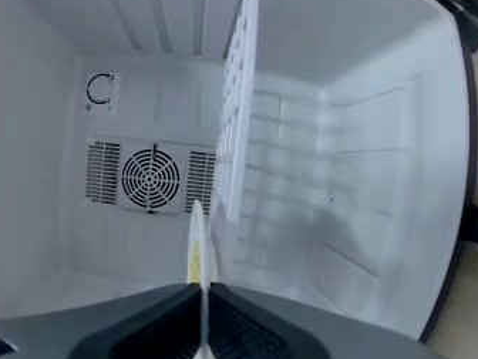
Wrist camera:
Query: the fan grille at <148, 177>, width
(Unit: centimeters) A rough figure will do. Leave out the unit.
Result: 8
